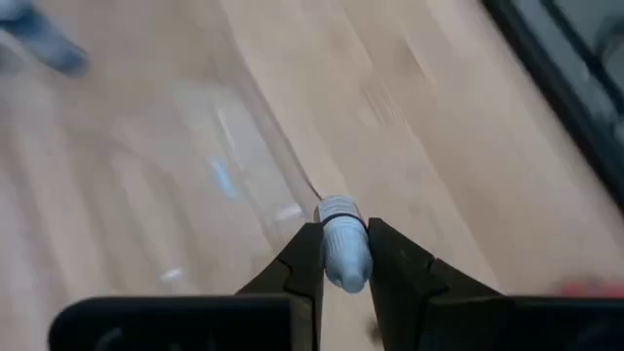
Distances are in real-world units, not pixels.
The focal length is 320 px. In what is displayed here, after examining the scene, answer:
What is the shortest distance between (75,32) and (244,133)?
0.742 ft

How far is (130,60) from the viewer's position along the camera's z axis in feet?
1.14

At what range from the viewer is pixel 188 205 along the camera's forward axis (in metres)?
0.31

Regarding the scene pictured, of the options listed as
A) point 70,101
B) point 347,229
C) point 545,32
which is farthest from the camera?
point 545,32

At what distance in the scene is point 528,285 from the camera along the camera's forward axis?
0.32m

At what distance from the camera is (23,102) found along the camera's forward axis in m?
0.33

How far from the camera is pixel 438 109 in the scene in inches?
13.90

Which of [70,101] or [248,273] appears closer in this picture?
[248,273]

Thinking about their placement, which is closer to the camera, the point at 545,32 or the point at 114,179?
the point at 114,179

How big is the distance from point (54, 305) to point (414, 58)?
0.45m

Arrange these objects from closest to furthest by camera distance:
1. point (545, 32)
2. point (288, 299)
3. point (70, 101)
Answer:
point (288, 299) → point (70, 101) → point (545, 32)

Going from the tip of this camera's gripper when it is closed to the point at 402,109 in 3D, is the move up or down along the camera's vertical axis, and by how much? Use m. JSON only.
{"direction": "up", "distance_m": 0.093}

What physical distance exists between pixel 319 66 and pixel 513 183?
9.81 inches

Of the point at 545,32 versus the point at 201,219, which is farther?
the point at 545,32

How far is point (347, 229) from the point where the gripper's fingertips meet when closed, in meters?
0.007

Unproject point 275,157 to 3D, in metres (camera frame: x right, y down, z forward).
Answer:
(-0.039, -0.020, 0.329)

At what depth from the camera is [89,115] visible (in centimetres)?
32.9

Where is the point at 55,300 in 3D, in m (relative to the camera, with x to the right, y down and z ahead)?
(-0.237, 0.114, 0.286)

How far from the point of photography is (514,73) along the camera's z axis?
14.54 inches

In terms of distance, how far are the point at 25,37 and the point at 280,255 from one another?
33.5 cm

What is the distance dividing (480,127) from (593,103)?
0.511ft

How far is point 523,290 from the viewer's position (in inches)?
12.39

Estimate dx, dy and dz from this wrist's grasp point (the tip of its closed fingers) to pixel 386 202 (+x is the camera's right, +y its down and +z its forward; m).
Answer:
(0.065, 0.008, 0.217)

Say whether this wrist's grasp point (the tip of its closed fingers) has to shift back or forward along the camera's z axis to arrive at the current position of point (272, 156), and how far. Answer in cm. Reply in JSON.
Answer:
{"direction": "forward", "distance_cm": 22.0}

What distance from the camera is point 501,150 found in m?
0.35

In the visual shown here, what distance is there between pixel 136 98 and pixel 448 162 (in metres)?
0.34

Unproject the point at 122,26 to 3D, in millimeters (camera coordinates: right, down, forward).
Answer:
(-217, -171, 355)
